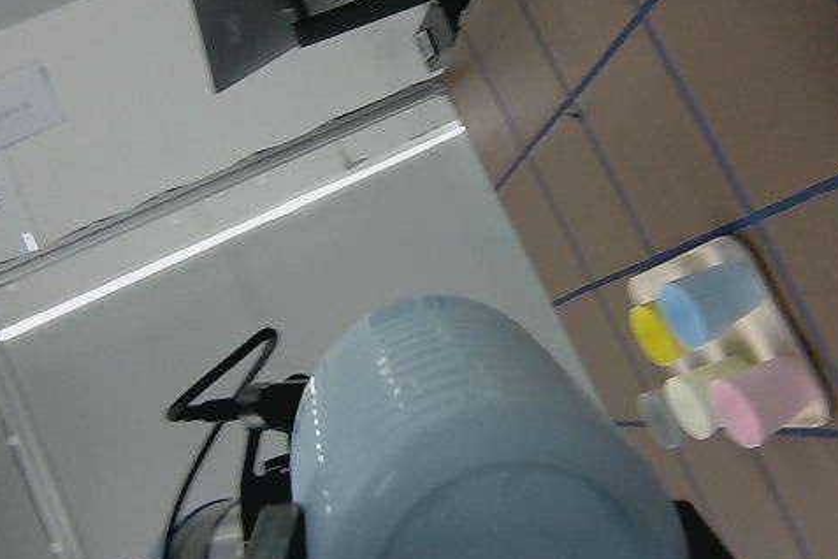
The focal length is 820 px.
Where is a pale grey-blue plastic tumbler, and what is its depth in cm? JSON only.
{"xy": [492, 531], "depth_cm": 13.3}
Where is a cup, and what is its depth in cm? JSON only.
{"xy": [703, 303], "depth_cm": 82.7}
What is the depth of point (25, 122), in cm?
270.0
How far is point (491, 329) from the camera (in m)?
0.178
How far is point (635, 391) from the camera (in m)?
1.334
